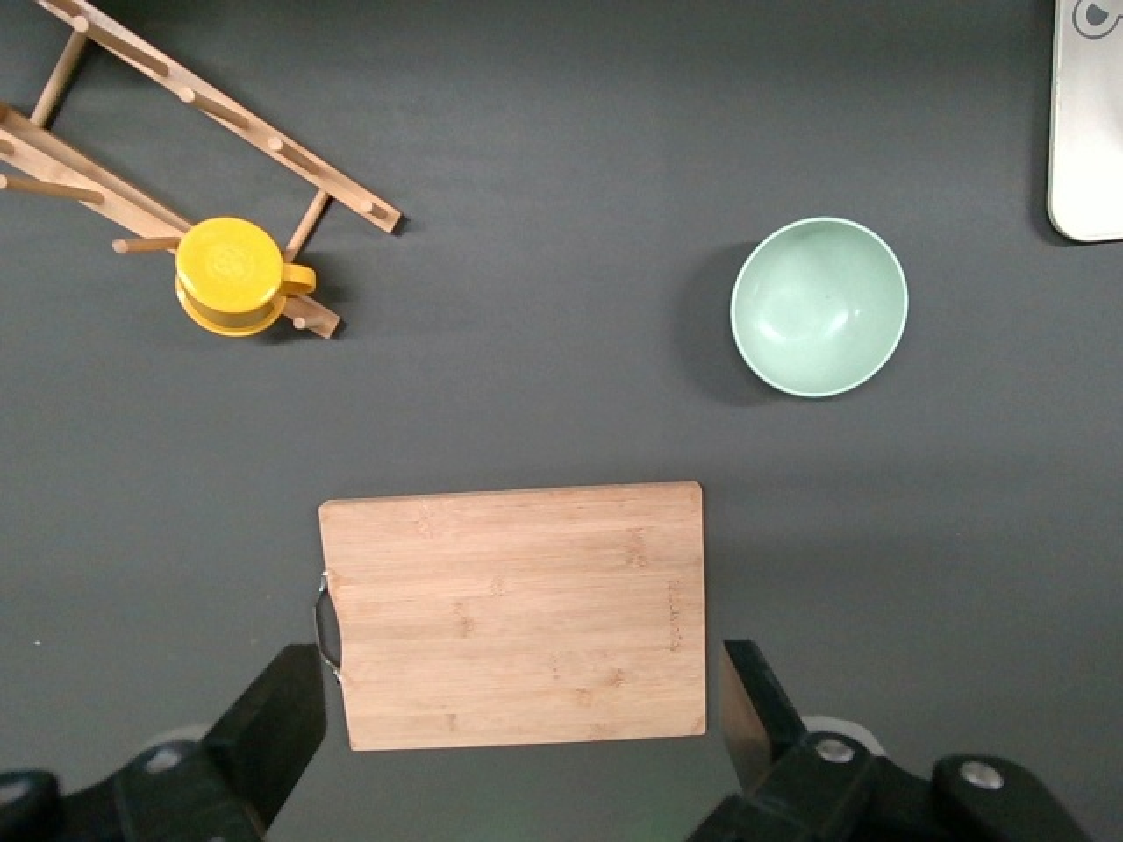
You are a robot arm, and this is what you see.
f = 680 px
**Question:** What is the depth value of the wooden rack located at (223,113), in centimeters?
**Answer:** From the lens, the wooden rack located at (223,113) is about 46.0 centimeters away.

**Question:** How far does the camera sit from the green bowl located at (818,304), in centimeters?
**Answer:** From the lens, the green bowl located at (818,304) is about 55.5 centimeters away.

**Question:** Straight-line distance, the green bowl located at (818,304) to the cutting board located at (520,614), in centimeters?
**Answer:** The actual distance between the green bowl located at (818,304) and the cutting board located at (520,614) is close to 36.7 centimeters.

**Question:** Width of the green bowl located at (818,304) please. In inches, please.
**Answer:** The true width of the green bowl located at (818,304) is 5.3 inches.

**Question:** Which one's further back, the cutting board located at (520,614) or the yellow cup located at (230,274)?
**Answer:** Depth comparison of the cutting board located at (520,614) and the yellow cup located at (230,274): the farther is the cutting board.

